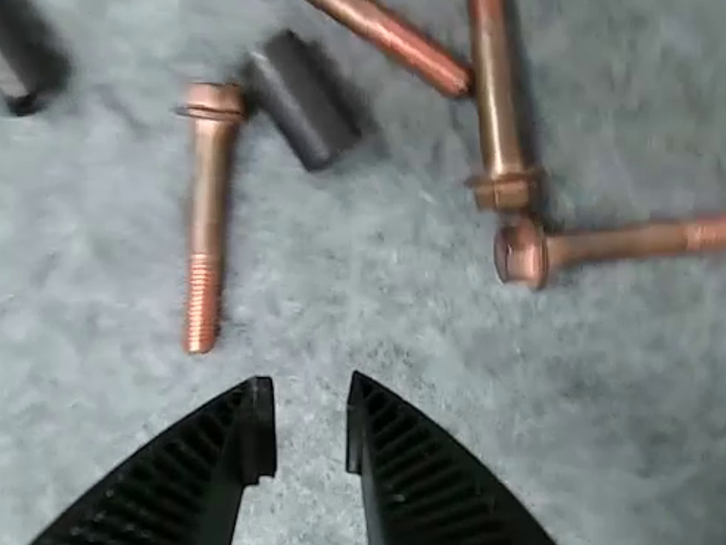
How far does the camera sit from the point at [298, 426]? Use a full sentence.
The distance between the lens and the point at [298, 426] is 19.4 cm.
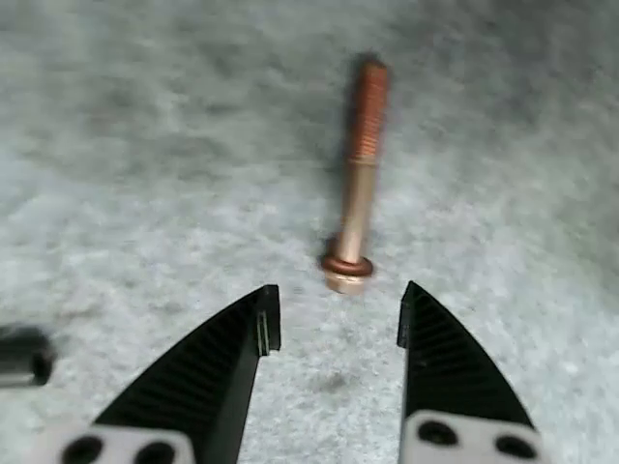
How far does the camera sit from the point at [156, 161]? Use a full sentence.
The distance between the lens and the point at [156, 161] is 15.8 cm.
